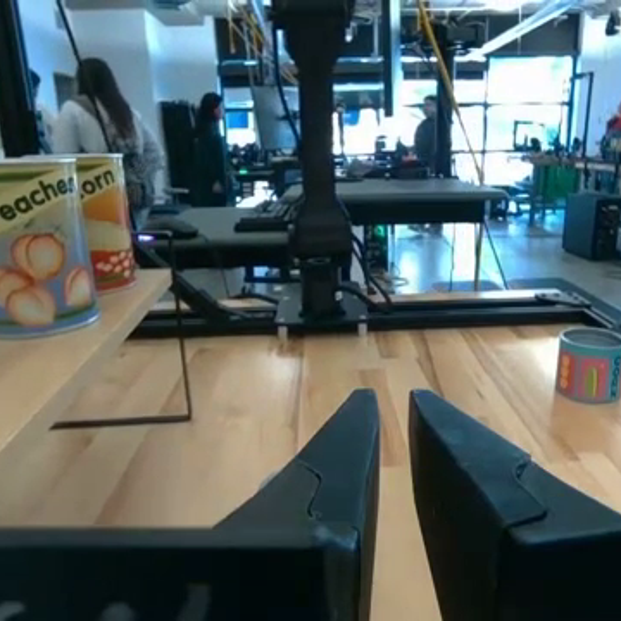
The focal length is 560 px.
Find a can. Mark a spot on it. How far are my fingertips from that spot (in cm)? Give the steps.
Where the fingertips would meet: pixel (404, 407), depth: about 10.9 cm
Can: pixel (18, 213), depth: about 29.9 cm
Ahead = object depth - fingertip depth = 29.9 - 10.9 = 19.0 cm
Right of the fingertips: about -19.0 cm
Down from the fingertips: about -7.2 cm
Straight-line distance = sqrt(ahead^2 + right^2 + down^2) = sqrt(19.0^2 + (-19.0)^2 + (-7.2)^2) = 27.8 cm
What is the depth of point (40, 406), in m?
0.238
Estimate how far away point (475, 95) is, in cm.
483.8
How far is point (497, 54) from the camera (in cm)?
476.5
